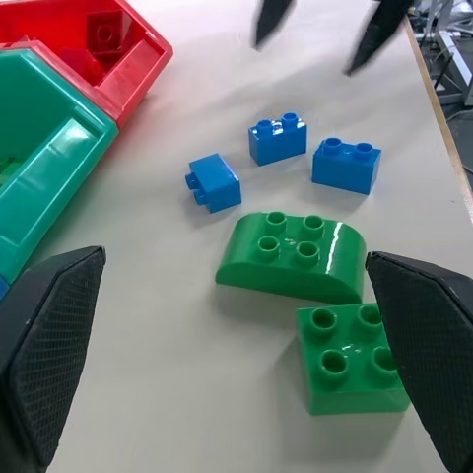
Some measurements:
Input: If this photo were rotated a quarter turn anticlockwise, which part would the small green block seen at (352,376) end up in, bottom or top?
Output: Top.
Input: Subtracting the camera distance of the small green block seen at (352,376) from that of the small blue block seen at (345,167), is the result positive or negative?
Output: Positive.
